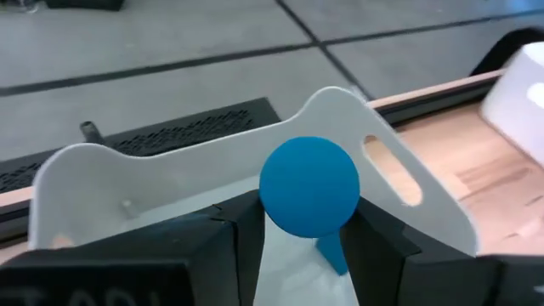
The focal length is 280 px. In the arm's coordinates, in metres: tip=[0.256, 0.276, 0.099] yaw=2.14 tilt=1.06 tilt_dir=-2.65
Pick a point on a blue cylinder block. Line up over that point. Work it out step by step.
Blue cylinder block: pixel (310, 184)
Spot straight below the gripper: (300, 204)
Gap right in the picture: about -0.004 m
Gap up in the picture: about -0.010 m (as if seen from straight overhead; perspective puts the point's pixel above the landing spot)
Picture right, in the arm's axes = (cos(yaw), sin(yaw)) = (cos(2.14), sin(2.14)) = (-0.539, 0.842)
Picture up, in the arm's axes = (-sin(yaw), cos(yaw)) = (-0.842, -0.539)
Move = gap right * picture right + gap up * picture up = -0.004 * (-0.539, 0.842) + (-0.010) * (-0.842, -0.539) = (0.011, 0.002) m
Target = tip + move = (0.256, 0.276) + (0.011, 0.002) = (0.267, 0.278) m
Length of the move = sqrt(0.011^2 + 0.002^2) = 0.011 m
Lined up already (within 0.02 m)? 0.011 < 0.02, so yes
